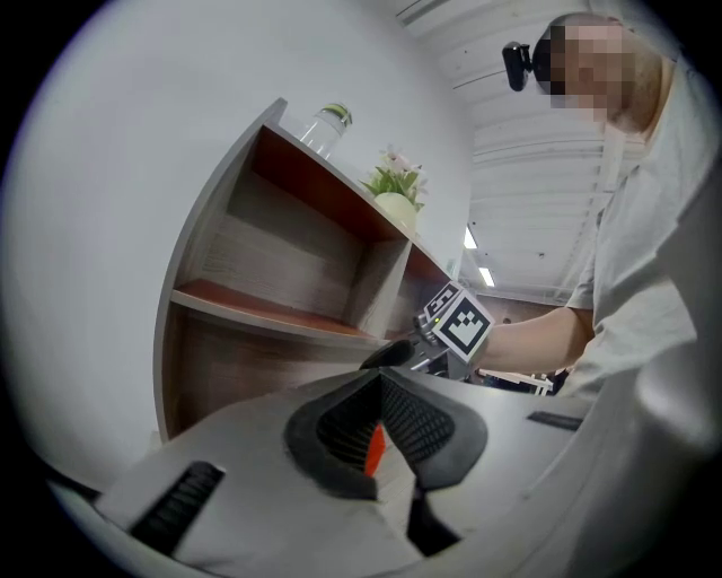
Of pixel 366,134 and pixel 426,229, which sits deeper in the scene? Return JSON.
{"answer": "pixel 426,229"}

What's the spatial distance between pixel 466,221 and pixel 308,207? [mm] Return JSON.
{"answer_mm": 932}

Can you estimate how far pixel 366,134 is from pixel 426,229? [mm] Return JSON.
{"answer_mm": 379}

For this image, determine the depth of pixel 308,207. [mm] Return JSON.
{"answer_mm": 314}

